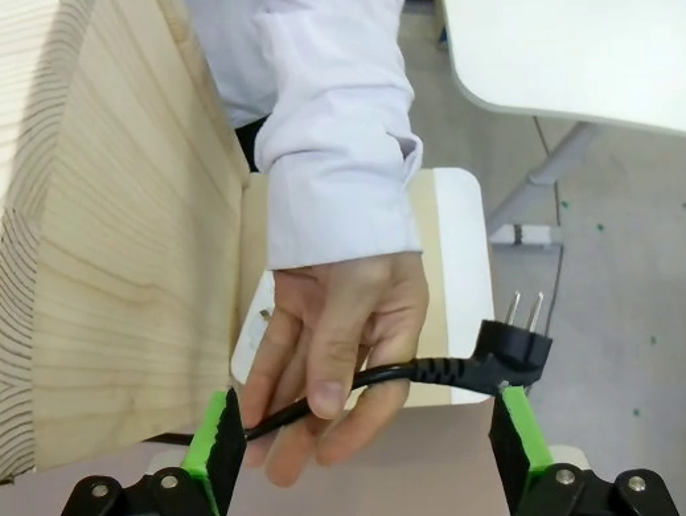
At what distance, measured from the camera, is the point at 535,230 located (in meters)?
1.386

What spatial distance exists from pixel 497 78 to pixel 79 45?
0.492 metres

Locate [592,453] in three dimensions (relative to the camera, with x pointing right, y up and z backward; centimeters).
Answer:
(75.8, -59.0, -123.4)

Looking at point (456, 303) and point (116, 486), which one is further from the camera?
point (456, 303)

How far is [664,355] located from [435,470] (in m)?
1.341

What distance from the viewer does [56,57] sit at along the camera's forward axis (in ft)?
0.352

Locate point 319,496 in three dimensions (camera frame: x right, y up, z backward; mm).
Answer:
(-22, -212, -389)

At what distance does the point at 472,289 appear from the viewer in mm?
384

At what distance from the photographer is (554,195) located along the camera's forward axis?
144.1 cm

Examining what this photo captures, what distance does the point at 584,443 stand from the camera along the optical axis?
1243 mm

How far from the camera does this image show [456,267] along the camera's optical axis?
388 mm

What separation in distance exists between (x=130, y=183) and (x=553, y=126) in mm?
1626

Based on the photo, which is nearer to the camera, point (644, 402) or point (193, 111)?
point (193, 111)

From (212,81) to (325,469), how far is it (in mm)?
326

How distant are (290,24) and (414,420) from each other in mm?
332

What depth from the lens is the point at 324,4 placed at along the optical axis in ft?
0.849

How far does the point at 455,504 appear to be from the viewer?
390mm

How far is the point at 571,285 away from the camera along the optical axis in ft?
4.489

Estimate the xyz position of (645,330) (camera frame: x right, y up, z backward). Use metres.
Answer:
(0.983, -0.229, -1.329)

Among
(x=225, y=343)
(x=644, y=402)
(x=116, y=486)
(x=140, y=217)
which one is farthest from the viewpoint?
(x=644, y=402)

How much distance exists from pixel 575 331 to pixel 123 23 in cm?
145.5

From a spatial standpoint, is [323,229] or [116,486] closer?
[116,486]

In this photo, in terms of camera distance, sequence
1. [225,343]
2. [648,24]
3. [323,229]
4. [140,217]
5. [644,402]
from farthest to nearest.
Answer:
1. [644,402]
2. [648,24]
3. [225,343]
4. [323,229]
5. [140,217]
